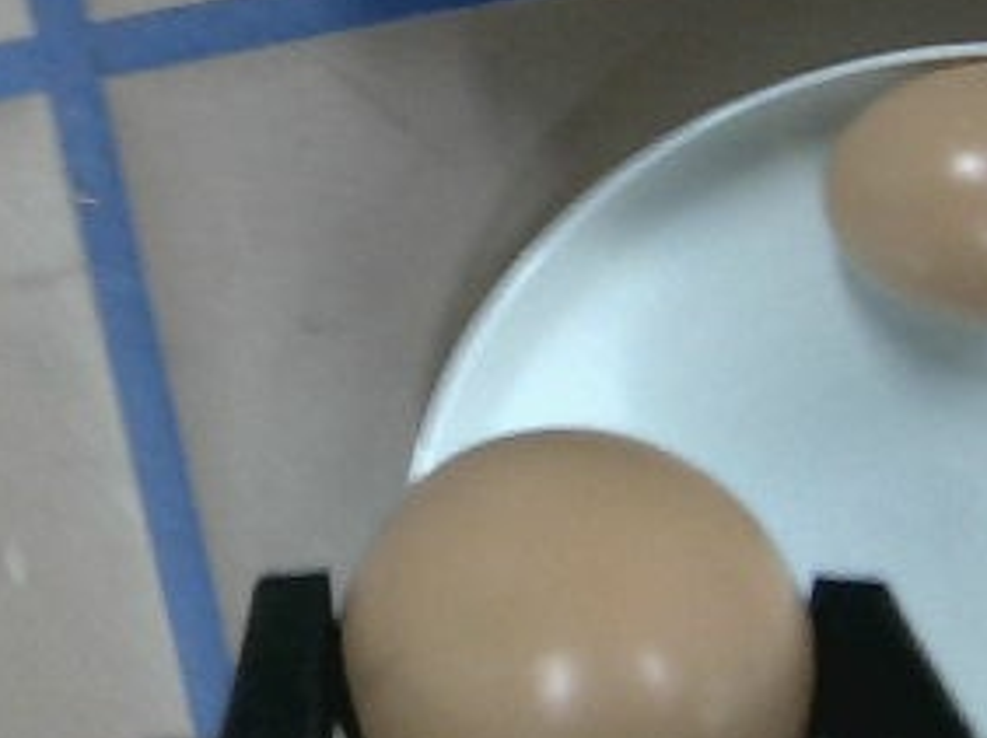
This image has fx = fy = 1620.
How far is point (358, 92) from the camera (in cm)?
27.8
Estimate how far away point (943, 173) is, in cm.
24.5
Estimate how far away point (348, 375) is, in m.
0.29
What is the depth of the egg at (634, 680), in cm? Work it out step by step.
Physical size ≈ 4.0 cm
Edges: (348, 680), (813, 680)
Size in pixels = 813 - 348 = 465 px
Depth = focal length · physical size / size in pixels = 1620 · 4.0 / 465 = 13.9 cm
